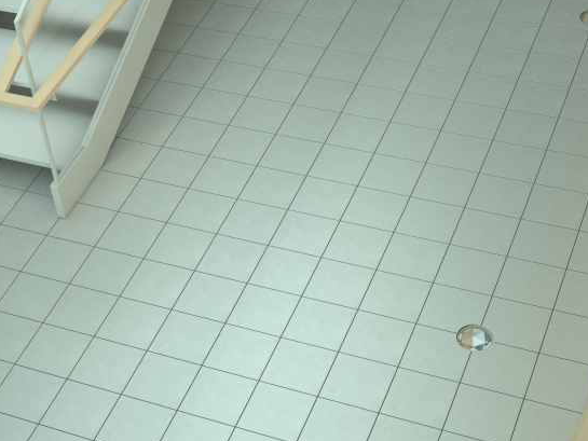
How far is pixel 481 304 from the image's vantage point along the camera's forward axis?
519 cm

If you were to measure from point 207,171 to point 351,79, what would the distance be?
4.16 ft

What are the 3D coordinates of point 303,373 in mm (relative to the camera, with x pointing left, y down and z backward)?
(-62, 756, -4828)

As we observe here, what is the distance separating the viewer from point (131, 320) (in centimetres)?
514

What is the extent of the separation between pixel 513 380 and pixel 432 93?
7.96 feet

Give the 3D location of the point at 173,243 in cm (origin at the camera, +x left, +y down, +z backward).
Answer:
(70, 12, -562)

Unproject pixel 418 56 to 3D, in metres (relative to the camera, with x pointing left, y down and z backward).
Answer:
(-0.80, -1.00, -6.96)

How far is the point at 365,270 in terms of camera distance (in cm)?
541

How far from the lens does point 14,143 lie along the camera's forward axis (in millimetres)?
6080

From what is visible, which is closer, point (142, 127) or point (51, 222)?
point (51, 222)

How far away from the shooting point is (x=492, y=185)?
19.5ft

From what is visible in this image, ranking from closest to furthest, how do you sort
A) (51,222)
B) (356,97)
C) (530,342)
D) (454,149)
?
(530,342)
(51,222)
(454,149)
(356,97)

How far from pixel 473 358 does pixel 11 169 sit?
318cm

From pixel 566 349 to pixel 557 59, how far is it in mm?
2533

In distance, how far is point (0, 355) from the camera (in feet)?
16.3

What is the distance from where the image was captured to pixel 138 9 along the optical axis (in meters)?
6.38

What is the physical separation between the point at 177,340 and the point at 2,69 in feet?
5.51

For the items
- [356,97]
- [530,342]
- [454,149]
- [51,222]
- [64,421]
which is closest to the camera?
[64,421]

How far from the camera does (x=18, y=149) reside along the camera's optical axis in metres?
6.04

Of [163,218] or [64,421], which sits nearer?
[64,421]

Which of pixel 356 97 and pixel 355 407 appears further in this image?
pixel 356 97

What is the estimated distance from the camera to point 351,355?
4.92 m

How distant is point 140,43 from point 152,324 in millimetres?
2067
